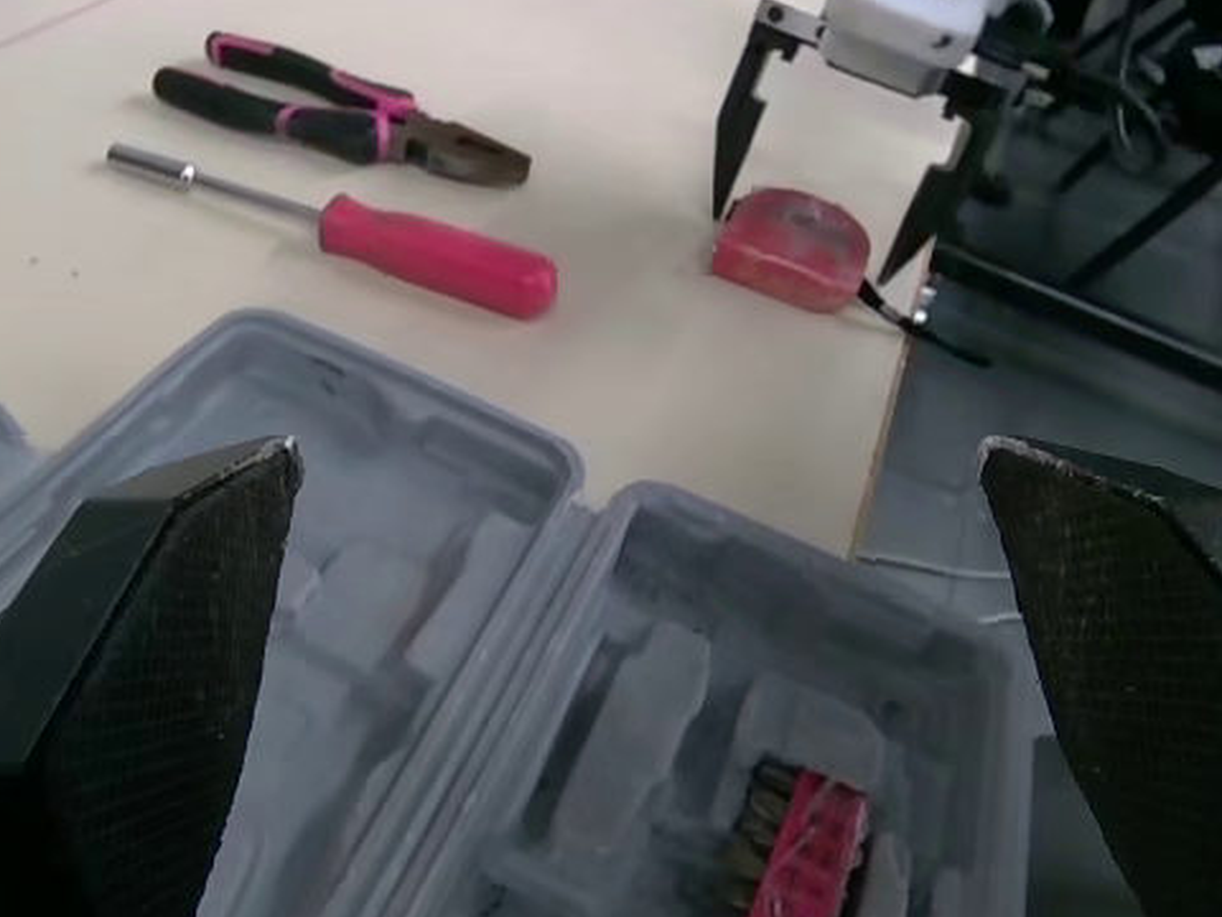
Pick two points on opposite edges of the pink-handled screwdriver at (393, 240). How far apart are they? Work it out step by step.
Actual span ≈ 17.8 cm
Endpoints: (112, 147), (556, 295)
Apparent span = sqrt((556 - 112)^2 + (295 - 147)^2) = 468 px
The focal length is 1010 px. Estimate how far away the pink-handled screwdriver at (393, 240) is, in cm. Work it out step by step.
Depth = focal length * actual span / apparent span = 1010 * 17.8 / 468 = 38.4 cm
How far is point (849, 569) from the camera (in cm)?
27.4
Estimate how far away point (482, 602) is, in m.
0.252
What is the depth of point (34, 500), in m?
0.243
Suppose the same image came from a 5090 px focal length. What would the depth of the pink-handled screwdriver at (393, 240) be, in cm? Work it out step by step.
Depth = focal length * actual span / apparent span = 5090 * 17.8 / 468 = 193.6 cm
